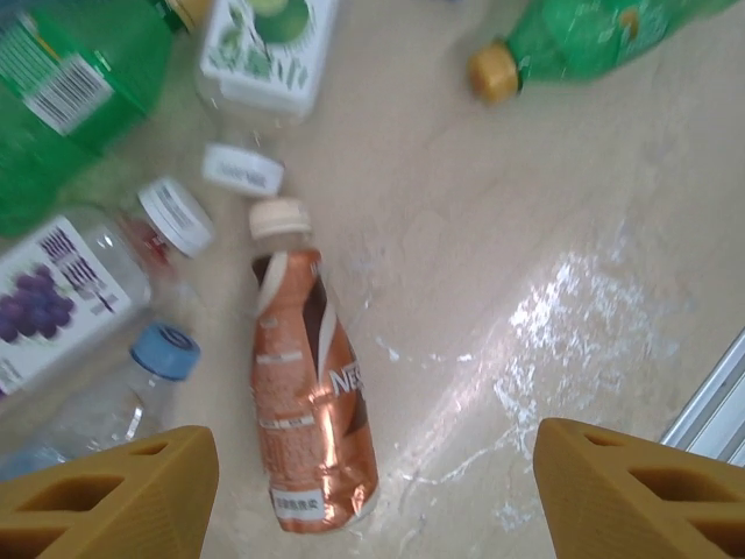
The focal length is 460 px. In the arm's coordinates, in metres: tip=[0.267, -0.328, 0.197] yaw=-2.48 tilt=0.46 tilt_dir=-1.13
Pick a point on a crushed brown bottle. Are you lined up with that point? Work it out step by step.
Crushed brown bottle: pixel (307, 396)
Where the gripper would land: (342, 343)
Error right in the picture ≈ -0.016 m
Error up in the picture ≈ -0.024 m
Picture right, in the arm's axes = (cos(yaw), sin(yaw)) = (cos(-2.48), sin(-2.48)) = (-0.789, -0.614)
Picture up, in the arm's axes = (-sin(yaw), cos(yaw)) = (0.614, -0.789)
Move = error right × picture right + error up × picture up = -0.016 × (-0.789, -0.614) + (-0.024) × (0.614, -0.789) = (-0.002, 0.029) m
Target = tip + move = (0.267, -0.328) + (-0.002, 0.029) = (0.265, -0.299) m
Length of the move = √((-0.002)² + 0.029²) = 0.029 m
Lined up (within 0.02 m)? 0.029 ≥ 0.02, so no
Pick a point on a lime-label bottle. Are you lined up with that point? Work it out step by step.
Lime-label bottle: pixel (268, 47)
Where the gripper would land: (342, 343)
Error right in the picture ≈ -0.036 m
Error up in the picture ≈ 0.143 m
Picture right, in the arm's axes = (cos(yaw), sin(yaw)) = (cos(-2.48), sin(-2.48)) = (-0.789, -0.614)
Picture up, in the arm's axes = (-sin(yaw), cos(yaw)) = (0.614, -0.789)
Move = error right × picture right + error up × picture up = -0.036 × (-0.789, -0.614) + 0.143 × (0.614, -0.789) = (0.116, -0.091) m
Target = tip + move = (0.267, -0.328) + (0.116, -0.091) = (0.383, -0.419) m
Length of the move = √(0.116² + (-0.091)²) = 0.147 m
Lined up (within 0.02 m)? 0.147 ≥ 0.02, so no
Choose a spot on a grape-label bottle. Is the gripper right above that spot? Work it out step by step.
Grape-label bottle: pixel (59, 297)
Where the gripper would land: (342, 343)
Error right in the picture ≈ -0.134 m
Error up in the picture ≈ 0.023 m
Picture right, in the arm's axes = (cos(yaw), sin(yaw)) = (cos(-2.48), sin(-2.48)) = (-0.789, -0.614)
Picture up, in the arm's axes = (-sin(yaw), cos(yaw)) = (0.614, -0.789)
Move = error right × picture right + error up × picture up = -0.134 × (-0.789, -0.614) + 0.023 × (0.614, -0.789) = (0.120, 0.064) m
Target = tip + move = (0.267, -0.328) + (0.120, 0.064) = (0.387, -0.264) m
Length of the move = √(0.120² + 0.064²) = 0.136 m
Lined up (within 0.02 m)? 0.136 ≥ 0.02, so no
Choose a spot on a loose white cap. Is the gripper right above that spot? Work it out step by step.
Loose white cap: pixel (242, 172)
Where the gripper would land: (342, 343)
Error right in the picture ≈ -0.048 m
Error up in the picture ≈ 0.083 m
Picture right, in the arm's axes = (cos(yaw), sin(yaw)) = (cos(-2.48), sin(-2.48)) = (-0.789, -0.614)
Picture up, in the arm's axes = (-sin(yaw), cos(yaw)) = (0.614, -0.789)
Move = error right × picture right + error up × picture up = -0.048 × (-0.789, -0.614) + 0.083 × (0.614, -0.789) = (0.089, -0.036) m
Target = tip + move = (0.267, -0.328) + (0.089, -0.036) = (0.356, -0.364) m
Length of the move = √(0.089² + (-0.036)²) = 0.096 m
Lined up (within 0.02 m)? 0.096 ≥ 0.02, so no
